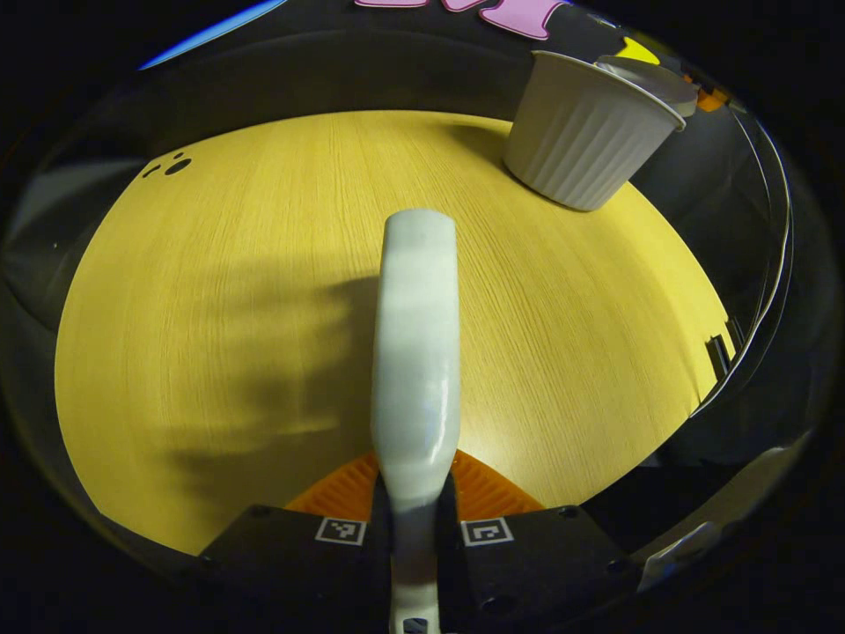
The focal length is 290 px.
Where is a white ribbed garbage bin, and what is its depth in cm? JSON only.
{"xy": [582, 141], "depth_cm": 20.0}
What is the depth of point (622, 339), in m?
0.222
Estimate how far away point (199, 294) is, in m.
0.186
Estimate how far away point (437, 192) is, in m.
0.265
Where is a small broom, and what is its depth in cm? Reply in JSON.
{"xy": [415, 352], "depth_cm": 10.6}
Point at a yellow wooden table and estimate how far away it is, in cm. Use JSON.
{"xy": [218, 290], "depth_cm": 19.0}
